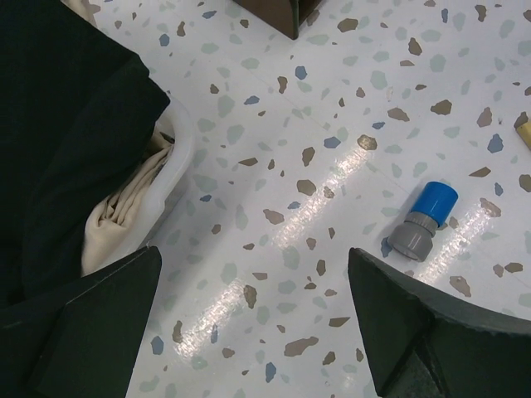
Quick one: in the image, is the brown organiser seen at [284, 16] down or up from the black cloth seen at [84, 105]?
Up
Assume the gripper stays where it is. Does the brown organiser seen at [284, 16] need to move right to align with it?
No
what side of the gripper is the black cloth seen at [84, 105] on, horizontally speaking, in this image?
Left
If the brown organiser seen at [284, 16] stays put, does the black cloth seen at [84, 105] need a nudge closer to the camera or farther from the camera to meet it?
Farther
